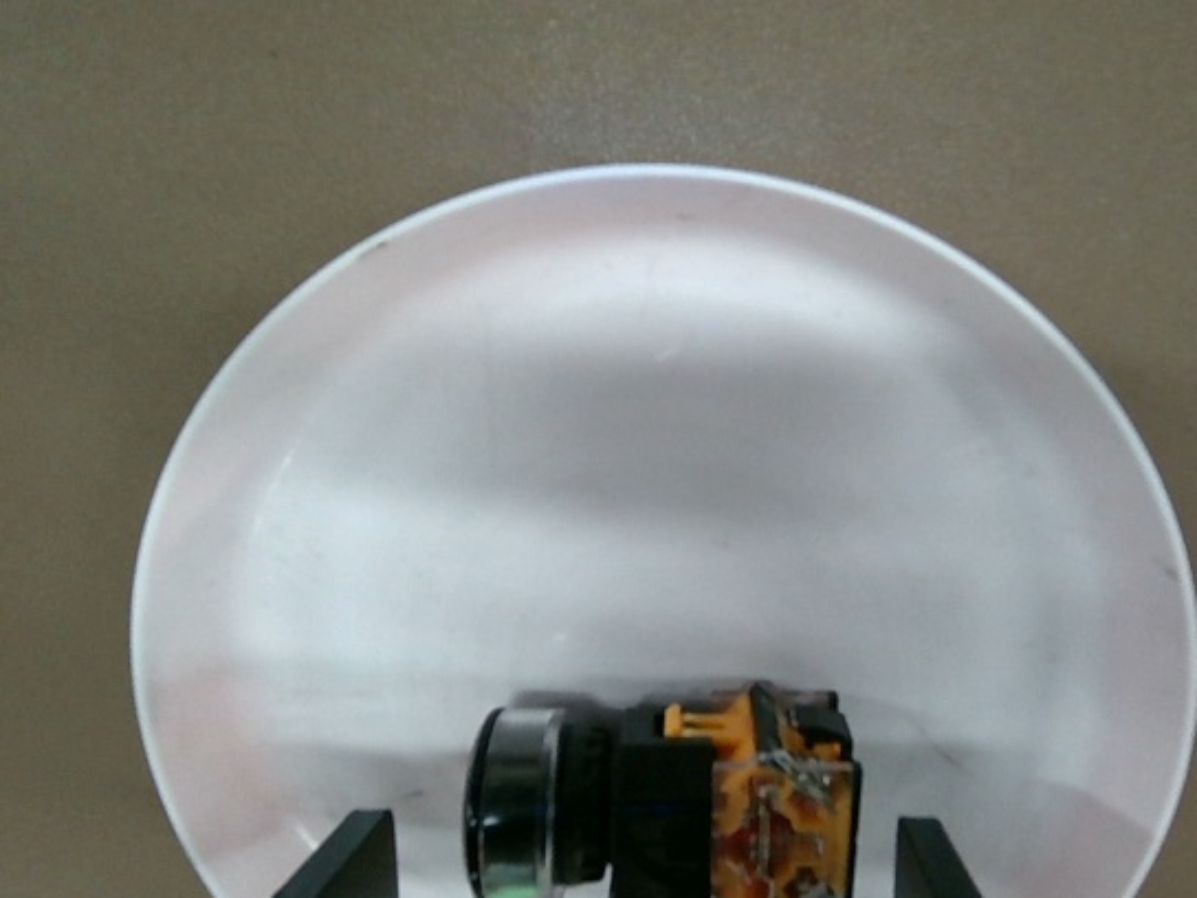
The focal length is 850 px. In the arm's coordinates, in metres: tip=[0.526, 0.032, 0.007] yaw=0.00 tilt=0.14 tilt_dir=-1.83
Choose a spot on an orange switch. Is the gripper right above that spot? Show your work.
Orange switch: at (740, 844)
Where the gripper would land: (653, 837)
Gap right in the picture: about 0.016 m
Gap up in the picture: about 0.011 m
Picture right, in the arm's axes = (cos(yaw), sin(yaw)) = (cos(0.00), sin(0.00)) = (1.000, 0.000)
Picture up, in the arm's axes = (-sin(yaw), cos(yaw)) = (0.000, 1.000)
Move = gap right * picture right + gap up * picture up = 0.016 * (1.000, 0.000) + 0.011 * (0.000, 1.000) = (0.016, 0.011) m
Target = tip + move = (0.526, 0.032) + (0.016, 0.011) = (0.542, 0.043) m
Distance to move = sqrt(0.016^2 + 0.011^2) = 0.019 m
Lined up (within 0.02 m)? 0.019 < 0.02, so yes
